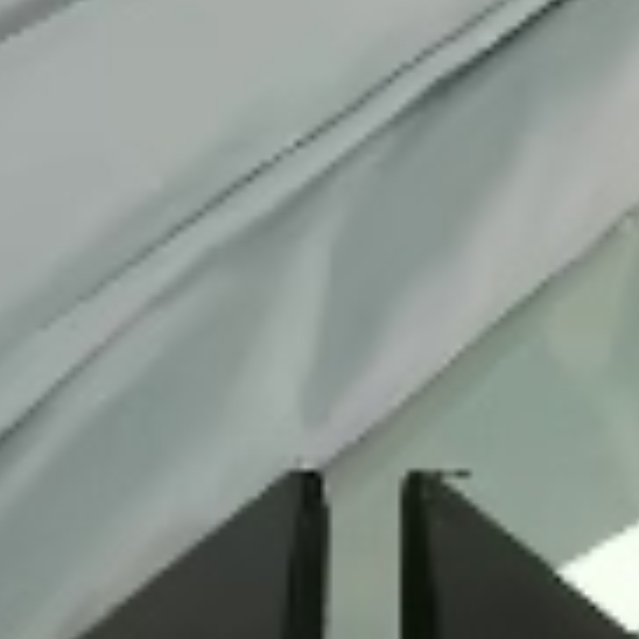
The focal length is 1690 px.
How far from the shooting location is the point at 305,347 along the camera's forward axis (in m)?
0.361

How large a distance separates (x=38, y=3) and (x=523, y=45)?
12.7cm

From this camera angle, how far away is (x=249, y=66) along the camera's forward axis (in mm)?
344

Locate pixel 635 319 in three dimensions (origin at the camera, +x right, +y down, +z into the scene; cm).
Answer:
(8.0, 0.0, 42.6)

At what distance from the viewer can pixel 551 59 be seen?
399 millimetres

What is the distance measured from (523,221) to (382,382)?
0.182ft

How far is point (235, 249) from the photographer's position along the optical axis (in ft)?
1.137

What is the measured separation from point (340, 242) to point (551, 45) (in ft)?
0.257

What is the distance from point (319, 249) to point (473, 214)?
46 millimetres

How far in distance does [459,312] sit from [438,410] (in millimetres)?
23

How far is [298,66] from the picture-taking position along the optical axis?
1.154ft

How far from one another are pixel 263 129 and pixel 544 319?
0.313 feet

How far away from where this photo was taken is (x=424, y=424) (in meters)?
0.384

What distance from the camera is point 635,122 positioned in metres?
0.419

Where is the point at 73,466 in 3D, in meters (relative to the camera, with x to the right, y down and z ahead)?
(-0.047, 0.028, 0.328)

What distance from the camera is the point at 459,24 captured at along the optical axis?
0.378 m

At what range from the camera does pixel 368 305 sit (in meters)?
0.370

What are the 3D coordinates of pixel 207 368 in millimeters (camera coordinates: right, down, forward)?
(-23, 10, 345)
